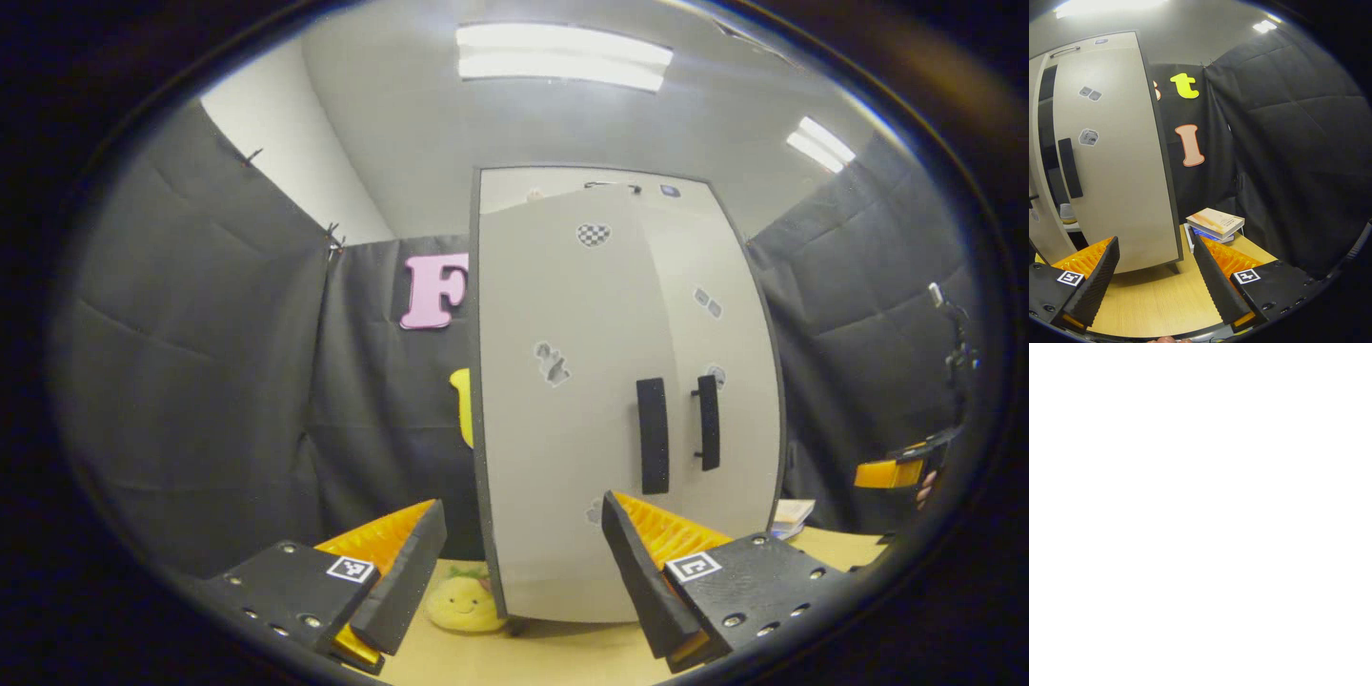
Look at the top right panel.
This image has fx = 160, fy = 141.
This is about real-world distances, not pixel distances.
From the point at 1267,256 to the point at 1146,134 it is 0.713 meters.
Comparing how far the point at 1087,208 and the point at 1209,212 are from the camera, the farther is the point at 1209,212.
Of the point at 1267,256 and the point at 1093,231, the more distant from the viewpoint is the point at 1267,256.
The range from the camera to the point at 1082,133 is 0.235 meters.
